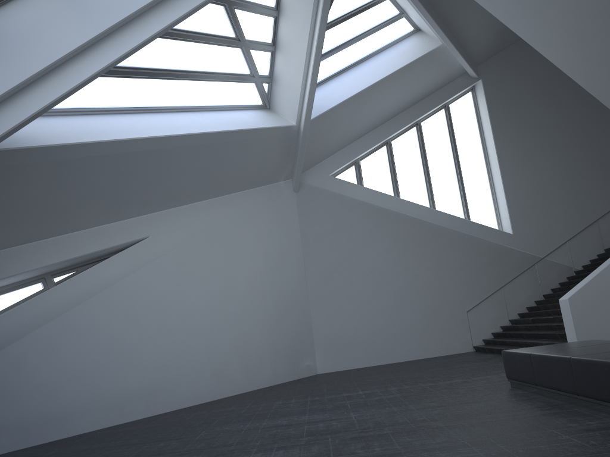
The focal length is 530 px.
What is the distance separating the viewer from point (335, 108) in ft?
51.5

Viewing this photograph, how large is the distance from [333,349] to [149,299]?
6748mm

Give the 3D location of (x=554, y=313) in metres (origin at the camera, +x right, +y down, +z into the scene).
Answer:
(7.09, 2.41, 15.02)

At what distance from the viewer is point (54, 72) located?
306 inches

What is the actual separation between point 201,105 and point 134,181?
121 inches

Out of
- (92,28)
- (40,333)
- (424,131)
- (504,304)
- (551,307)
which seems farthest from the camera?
(424,131)

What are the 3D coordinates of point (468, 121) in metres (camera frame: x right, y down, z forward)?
(6.08, -4.00, 19.65)

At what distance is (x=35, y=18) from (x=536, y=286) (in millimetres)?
16580

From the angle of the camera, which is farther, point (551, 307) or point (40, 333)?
point (551, 307)

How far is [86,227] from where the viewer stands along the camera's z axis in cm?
1025

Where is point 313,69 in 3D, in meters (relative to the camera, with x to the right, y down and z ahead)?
(0.20, -4.03, 13.42)

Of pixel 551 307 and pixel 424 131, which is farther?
pixel 424 131

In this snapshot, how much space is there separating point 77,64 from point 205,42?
168 inches

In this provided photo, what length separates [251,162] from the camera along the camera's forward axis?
14.0 m

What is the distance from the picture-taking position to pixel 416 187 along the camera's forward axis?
60.6 ft

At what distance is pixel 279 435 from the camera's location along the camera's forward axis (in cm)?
664

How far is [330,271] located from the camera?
16.3 m

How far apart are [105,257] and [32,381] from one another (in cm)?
306

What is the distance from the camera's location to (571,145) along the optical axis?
1985 centimetres

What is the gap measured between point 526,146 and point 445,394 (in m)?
13.6

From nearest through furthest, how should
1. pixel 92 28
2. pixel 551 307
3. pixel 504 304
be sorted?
1. pixel 92 28
2. pixel 551 307
3. pixel 504 304

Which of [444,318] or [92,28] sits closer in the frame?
[92,28]

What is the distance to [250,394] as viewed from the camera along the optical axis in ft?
39.5
